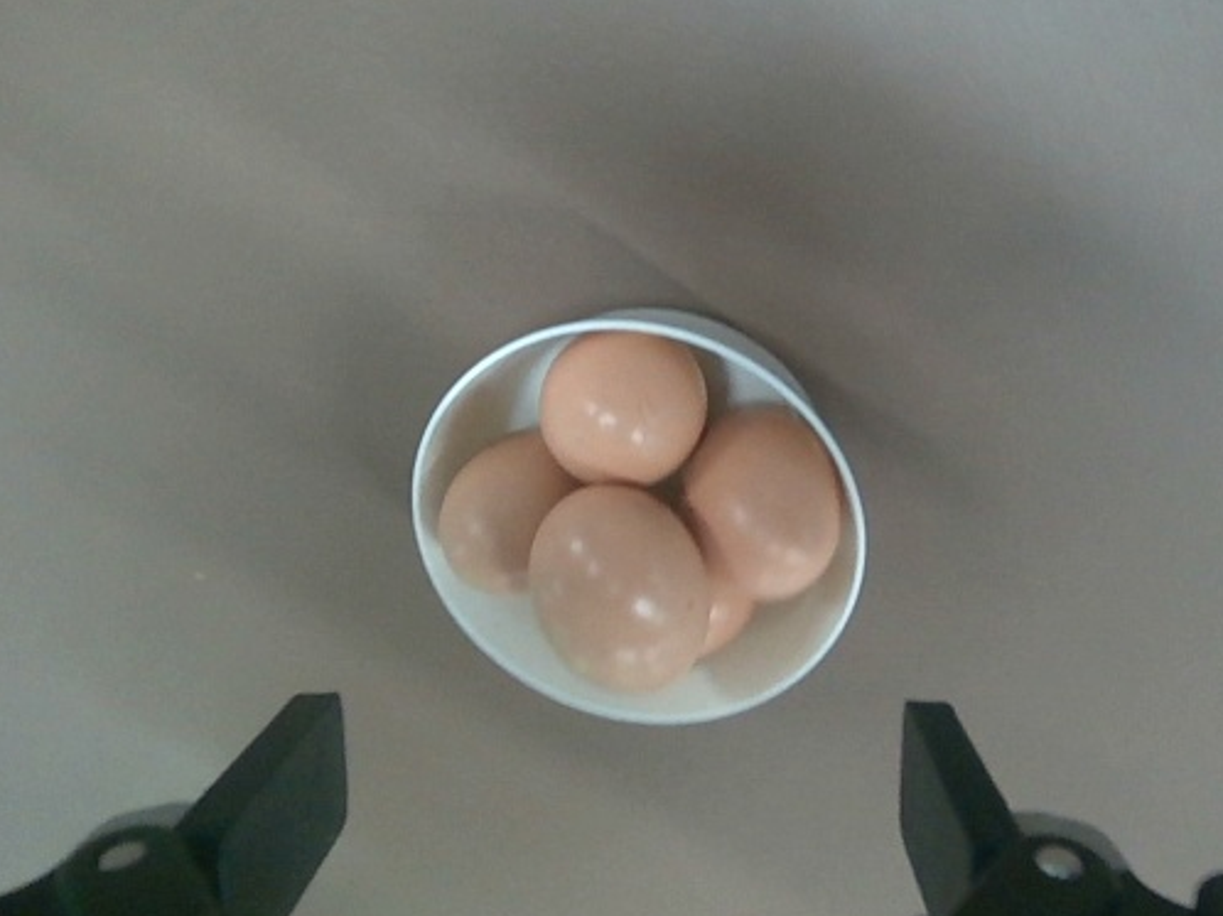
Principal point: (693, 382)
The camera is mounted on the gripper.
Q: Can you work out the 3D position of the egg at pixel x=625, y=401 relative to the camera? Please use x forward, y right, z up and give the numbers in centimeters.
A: (22.6, -1.6, -0.5)
